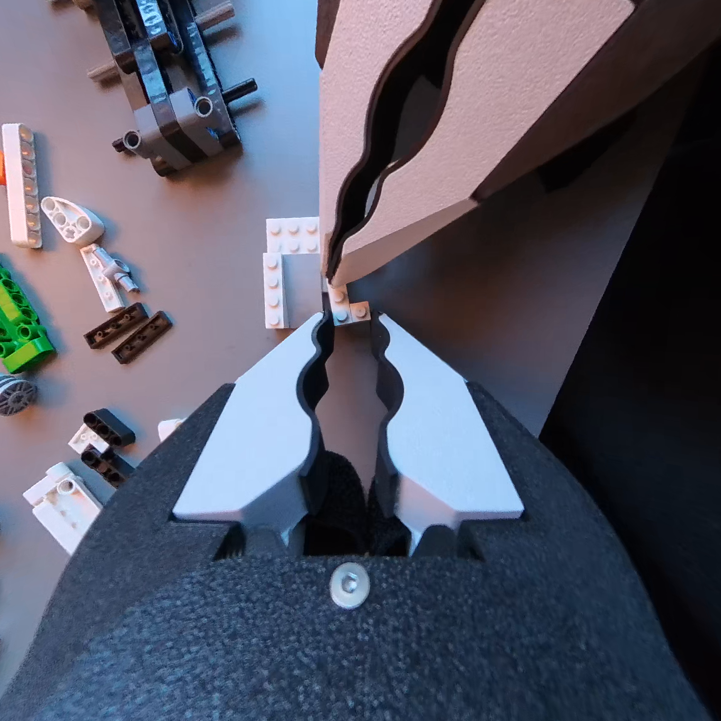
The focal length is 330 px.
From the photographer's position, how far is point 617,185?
0.143 metres

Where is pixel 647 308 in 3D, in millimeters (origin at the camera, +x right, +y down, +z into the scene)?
(122, -22, 144)

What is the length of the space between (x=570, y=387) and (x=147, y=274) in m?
0.204

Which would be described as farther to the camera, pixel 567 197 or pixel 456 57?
pixel 567 197

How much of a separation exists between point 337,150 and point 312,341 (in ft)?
0.195

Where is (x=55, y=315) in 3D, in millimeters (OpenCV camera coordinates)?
(-149, -22, 161)

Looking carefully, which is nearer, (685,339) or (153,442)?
(685,339)

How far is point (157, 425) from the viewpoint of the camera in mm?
163

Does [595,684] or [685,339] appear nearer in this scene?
[595,684]

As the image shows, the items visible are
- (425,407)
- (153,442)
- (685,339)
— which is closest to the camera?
(425,407)

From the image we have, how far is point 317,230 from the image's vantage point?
149 mm

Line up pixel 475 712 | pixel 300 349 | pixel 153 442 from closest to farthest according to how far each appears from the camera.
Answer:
pixel 475 712, pixel 300 349, pixel 153 442

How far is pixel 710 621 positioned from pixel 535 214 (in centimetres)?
17.0

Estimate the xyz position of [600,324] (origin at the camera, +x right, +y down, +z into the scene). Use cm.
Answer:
(10.6, -1.6, 15.0)

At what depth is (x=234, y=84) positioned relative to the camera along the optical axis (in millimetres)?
146

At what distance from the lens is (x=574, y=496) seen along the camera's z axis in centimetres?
6.8

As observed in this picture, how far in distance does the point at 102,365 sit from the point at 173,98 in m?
0.122

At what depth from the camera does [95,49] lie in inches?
5.81

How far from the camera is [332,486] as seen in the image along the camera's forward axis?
0.158 m

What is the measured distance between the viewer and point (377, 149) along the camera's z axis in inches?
3.90

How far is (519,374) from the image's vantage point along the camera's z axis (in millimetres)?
152

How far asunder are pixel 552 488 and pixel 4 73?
10.72 inches

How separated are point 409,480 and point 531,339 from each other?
0.361 feet
